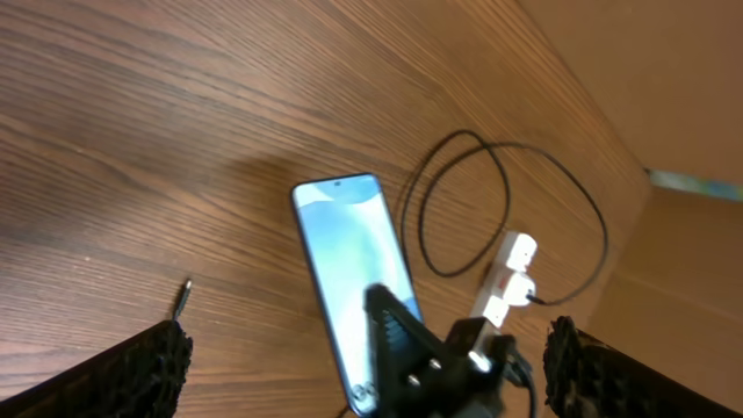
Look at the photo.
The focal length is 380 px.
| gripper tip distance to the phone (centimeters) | 17.6 |
